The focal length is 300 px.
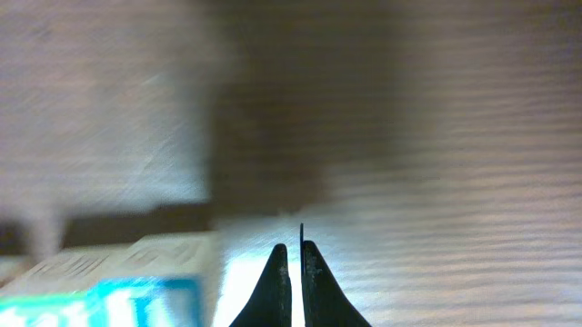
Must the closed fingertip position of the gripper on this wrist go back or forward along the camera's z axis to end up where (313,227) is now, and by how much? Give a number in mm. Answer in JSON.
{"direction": "forward", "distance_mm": 21}

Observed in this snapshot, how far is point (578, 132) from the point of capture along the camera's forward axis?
118mm

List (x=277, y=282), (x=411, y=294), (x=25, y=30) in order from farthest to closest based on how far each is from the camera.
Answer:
(x=411, y=294) > (x=25, y=30) > (x=277, y=282)

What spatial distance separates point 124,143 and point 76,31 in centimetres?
4.0

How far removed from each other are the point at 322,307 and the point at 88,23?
0.113 metres

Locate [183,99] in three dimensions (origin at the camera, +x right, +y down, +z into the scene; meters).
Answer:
(-0.037, -0.022, 0.105)

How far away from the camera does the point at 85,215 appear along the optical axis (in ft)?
0.356

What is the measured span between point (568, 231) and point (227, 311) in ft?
0.483

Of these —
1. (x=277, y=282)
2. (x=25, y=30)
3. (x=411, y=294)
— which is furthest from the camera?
(x=411, y=294)

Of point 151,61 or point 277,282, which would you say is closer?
point 277,282

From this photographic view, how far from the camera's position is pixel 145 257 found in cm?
10.3

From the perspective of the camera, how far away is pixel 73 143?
0.104 m

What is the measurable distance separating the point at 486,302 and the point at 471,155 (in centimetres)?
6.6

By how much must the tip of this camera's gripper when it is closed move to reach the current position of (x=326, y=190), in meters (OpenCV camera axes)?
(0.015, -0.024, 0.019)

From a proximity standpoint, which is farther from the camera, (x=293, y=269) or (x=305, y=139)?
(x=305, y=139)

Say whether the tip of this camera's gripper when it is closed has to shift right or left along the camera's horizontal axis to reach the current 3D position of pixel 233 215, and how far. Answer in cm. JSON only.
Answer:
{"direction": "left", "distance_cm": 2.1}

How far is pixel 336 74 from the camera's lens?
10.7 cm

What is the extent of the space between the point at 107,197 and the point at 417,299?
0.131 metres

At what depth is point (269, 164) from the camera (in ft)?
0.363

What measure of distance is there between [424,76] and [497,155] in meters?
0.045

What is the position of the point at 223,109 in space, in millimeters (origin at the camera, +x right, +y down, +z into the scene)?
(-23, -19, 106)

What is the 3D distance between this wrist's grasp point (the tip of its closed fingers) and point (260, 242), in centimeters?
2.3

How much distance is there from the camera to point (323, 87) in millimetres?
108

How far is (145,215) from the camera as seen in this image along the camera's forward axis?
110 millimetres

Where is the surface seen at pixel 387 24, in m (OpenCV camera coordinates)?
(0.036, -0.050, 0.106)

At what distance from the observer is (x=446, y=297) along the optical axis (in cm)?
12.5

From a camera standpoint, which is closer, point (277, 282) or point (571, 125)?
point (277, 282)
